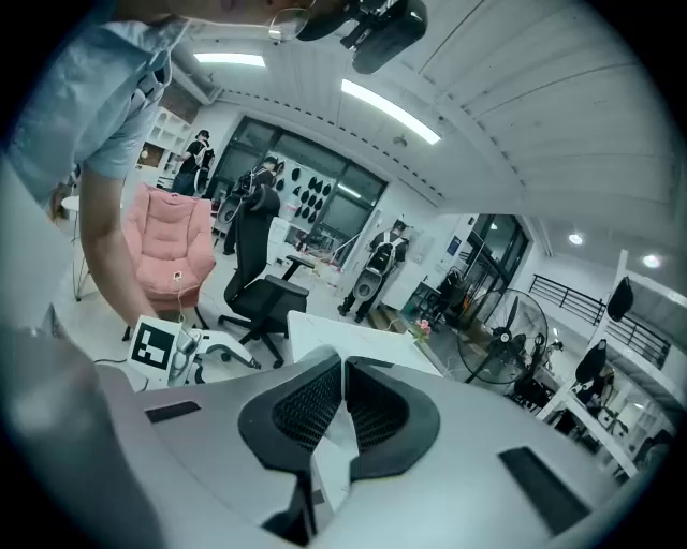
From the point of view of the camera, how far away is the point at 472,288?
4.342 metres

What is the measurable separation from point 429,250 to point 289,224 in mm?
2934

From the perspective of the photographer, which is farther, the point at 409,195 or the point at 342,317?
the point at 409,195

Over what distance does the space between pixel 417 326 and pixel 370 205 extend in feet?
10.483

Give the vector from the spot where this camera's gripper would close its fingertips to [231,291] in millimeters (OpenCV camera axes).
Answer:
(-687, 32, 770)

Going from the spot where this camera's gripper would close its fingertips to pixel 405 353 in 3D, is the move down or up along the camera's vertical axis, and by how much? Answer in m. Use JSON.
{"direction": "down", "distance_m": 0.306}

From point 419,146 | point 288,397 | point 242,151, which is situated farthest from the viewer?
point 242,151

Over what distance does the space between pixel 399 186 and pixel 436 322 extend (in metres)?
3.310

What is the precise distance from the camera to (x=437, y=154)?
1.939 meters

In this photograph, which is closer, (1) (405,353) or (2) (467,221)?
(1) (405,353)

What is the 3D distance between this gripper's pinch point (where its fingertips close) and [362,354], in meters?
0.499

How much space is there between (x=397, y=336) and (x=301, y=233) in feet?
10.004

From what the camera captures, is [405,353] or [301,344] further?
[405,353]

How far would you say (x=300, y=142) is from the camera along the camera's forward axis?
281.0 centimetres

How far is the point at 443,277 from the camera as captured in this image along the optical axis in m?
3.731

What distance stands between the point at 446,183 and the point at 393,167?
42.26 inches

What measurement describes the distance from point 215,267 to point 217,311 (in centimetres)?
87.4

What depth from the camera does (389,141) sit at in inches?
88.78

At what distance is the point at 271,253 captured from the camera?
9.105ft

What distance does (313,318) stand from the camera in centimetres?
59.8

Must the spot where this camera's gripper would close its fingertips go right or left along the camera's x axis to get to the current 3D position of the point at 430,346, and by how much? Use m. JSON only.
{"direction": "right", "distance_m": 1.385}

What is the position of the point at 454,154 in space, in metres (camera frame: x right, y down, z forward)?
(1.563, -1.744, 1.715)

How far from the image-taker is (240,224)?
0.738 metres

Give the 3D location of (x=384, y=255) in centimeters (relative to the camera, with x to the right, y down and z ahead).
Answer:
(59.8, -32.1, 236.0)

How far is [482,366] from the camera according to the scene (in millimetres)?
1039

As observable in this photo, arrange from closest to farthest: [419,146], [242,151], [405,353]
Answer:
[405,353]
[419,146]
[242,151]

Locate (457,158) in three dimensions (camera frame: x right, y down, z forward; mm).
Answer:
(1622, -1712, 1730)
